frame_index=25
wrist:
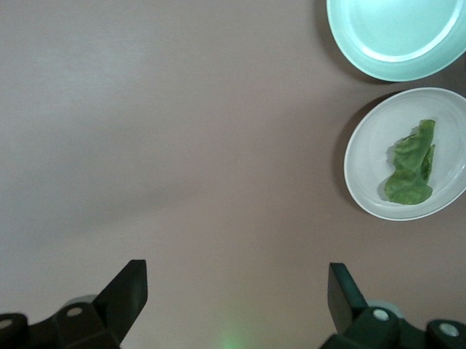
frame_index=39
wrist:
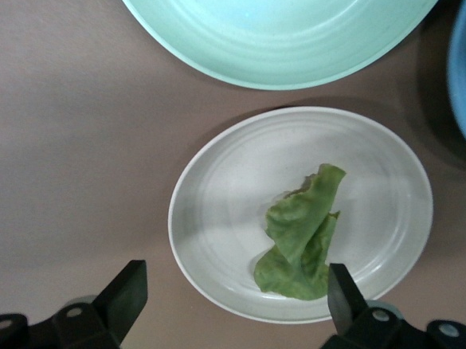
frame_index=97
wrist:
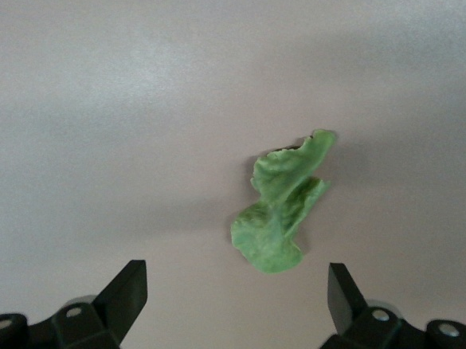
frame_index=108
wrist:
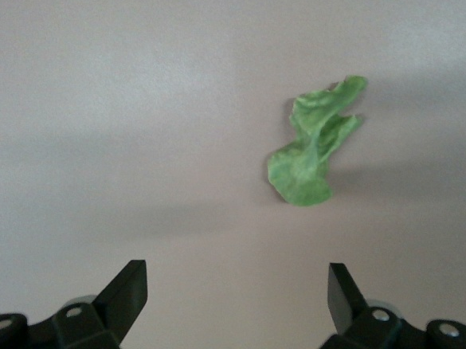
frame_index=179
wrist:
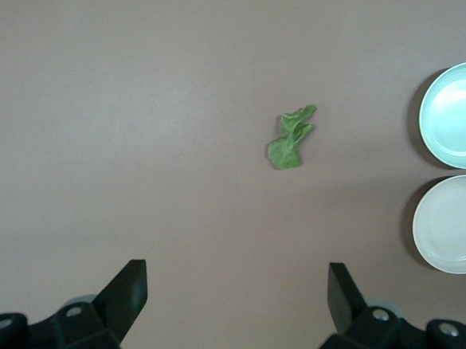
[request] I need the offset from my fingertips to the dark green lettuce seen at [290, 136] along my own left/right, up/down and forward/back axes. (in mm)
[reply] right: 70, up: 71, forward: 411
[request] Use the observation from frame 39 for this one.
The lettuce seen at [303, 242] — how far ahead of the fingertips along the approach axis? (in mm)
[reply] 46
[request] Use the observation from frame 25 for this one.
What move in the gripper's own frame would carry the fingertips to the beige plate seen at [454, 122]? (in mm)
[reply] right: 283, up: 93, forward: 270
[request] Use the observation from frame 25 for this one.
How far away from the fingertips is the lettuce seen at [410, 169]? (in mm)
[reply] 334
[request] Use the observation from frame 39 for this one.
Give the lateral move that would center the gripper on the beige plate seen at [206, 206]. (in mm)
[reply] left: 30
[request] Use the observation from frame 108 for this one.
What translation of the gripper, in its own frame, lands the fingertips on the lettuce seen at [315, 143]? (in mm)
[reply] right: 60, up: 69, forward: 107
